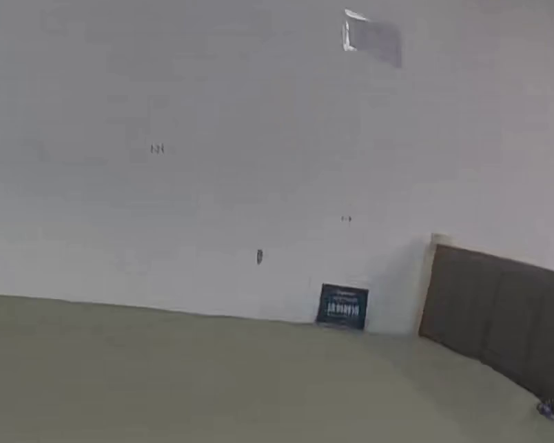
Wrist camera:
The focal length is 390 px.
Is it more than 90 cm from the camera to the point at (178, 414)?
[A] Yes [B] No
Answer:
[B]
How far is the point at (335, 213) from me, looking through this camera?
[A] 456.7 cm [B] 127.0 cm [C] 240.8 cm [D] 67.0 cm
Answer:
[B]
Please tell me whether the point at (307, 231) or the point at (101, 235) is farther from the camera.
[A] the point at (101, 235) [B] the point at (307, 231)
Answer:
[B]
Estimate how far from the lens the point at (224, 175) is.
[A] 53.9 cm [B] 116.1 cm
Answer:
[B]
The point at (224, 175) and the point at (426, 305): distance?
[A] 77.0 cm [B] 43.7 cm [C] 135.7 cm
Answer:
[A]
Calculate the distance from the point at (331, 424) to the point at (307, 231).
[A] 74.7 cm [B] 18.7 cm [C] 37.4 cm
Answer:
[A]
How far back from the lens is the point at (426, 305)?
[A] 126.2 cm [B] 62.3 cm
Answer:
[A]
